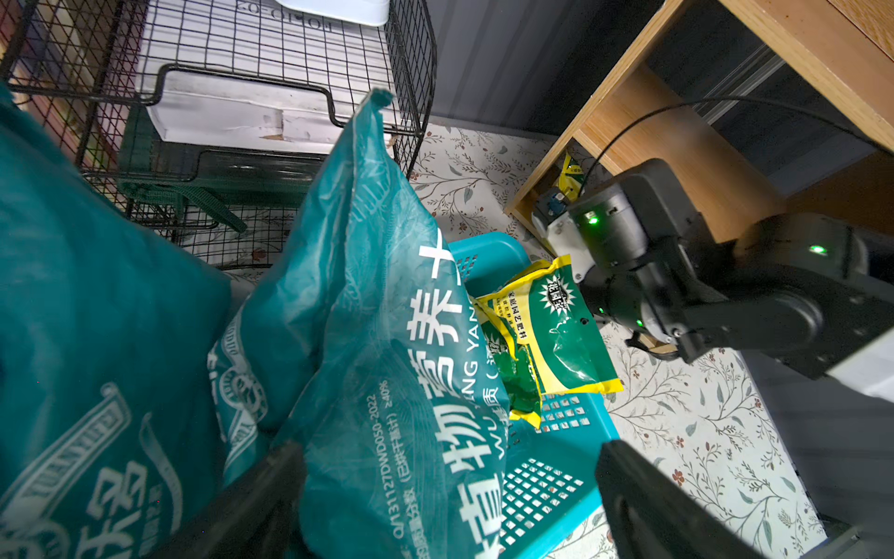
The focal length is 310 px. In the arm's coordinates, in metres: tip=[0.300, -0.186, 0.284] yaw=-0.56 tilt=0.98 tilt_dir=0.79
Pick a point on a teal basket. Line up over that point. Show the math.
Teal basket: at (551, 492)
Where the gripper would land: (415, 455)
Gap right in the picture ≈ 0.169 m
Gap up in the picture ≈ -0.031 m
Picture right, in the arm's axes = (cos(yaw), sin(yaw)) = (cos(-0.56), sin(-0.56)) = (0.847, -0.531)
Picture up, in the arm's axes = (-sin(yaw), cos(yaw)) = (0.531, 0.847)
Move = gap right * picture right + gap up * picture up = 0.169 * (0.847, -0.531) + (-0.031) * (0.531, 0.847) = (0.127, -0.116) m
Goal = tip + move = (0.300, -0.186) + (0.127, -0.116) = (0.427, -0.302) m
Length of the move = sqrt(0.127^2 + (-0.116)^2) = 0.172 m
Lined up before the move (within 0.02 m)? 0.172 >= 0.02, so no
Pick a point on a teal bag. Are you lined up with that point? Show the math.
Teal bag: at (349, 299)
Where the gripper would land: (415, 455)
Gap right in the picture ≈ -0.035 m
Gap up in the picture ≈ 0.051 m
Picture right, in the arm's axes = (cos(yaw), sin(yaw)) = (cos(-0.56), sin(-0.56)) = (0.847, -0.531)
Picture up, in the arm's axes = (-sin(yaw), cos(yaw)) = (0.531, 0.847)
Move = gap right * picture right + gap up * picture up = -0.035 * (0.847, -0.531) + 0.051 * (0.531, 0.847) = (-0.003, 0.062) m
Goal = tip + move = (0.300, -0.186) + (-0.003, 0.062) = (0.297, -0.124) m
Length of the move = sqrt((-0.003)^2 + 0.062^2) = 0.062 m
Lined up (within 0.02 m)? 0.062 >= 0.02, so no
